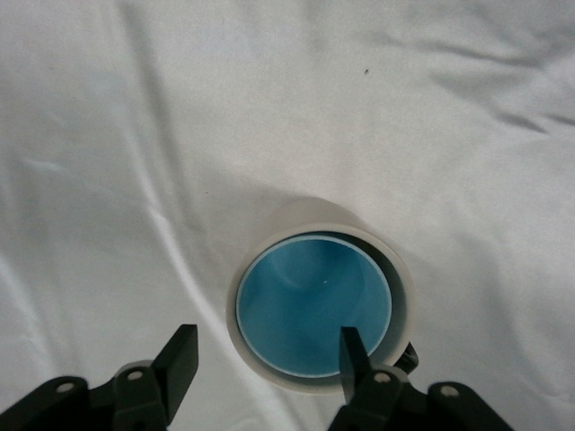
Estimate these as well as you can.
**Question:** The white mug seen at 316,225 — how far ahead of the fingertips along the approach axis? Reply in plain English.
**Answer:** The along-axis distance from the fingertips to the white mug seen at 316,225 works out to 0.7 centimeters.

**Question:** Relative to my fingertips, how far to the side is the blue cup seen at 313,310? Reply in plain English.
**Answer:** With respect to the gripper tips, the lateral displacement of the blue cup seen at 313,310 is 2.5 centimeters to the right.

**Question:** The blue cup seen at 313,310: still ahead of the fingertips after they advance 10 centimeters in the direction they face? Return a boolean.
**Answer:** False

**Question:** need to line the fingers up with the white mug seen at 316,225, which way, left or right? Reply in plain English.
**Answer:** The white mug seen at 316,225 lies to the gripper's right.

